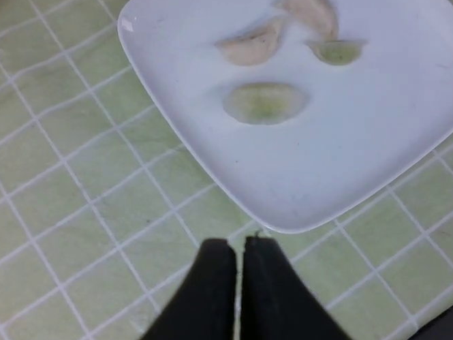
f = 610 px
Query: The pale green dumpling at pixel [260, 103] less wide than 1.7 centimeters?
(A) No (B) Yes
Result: A
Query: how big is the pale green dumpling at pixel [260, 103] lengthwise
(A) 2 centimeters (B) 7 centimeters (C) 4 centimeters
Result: B
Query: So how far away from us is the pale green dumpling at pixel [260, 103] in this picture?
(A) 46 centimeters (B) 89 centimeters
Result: A
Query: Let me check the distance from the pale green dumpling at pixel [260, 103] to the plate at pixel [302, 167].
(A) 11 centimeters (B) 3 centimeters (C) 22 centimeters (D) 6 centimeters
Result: D
